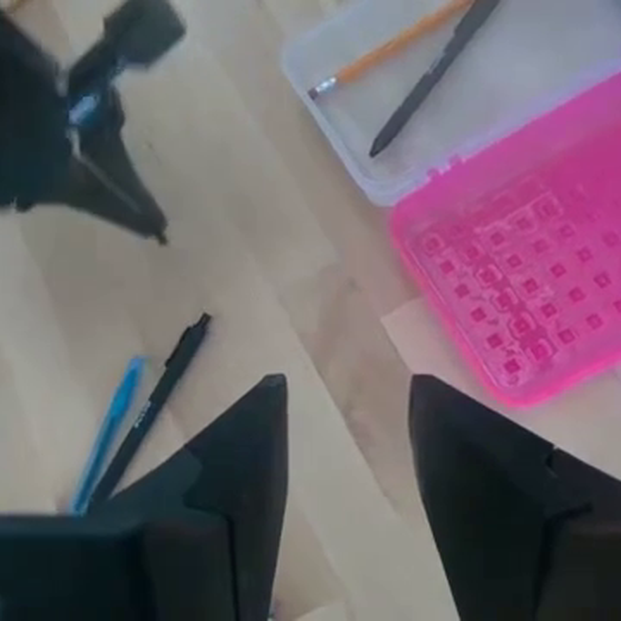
Input: Fingertips to the pink lid at column 601, row 226: how far?
Output: 28cm
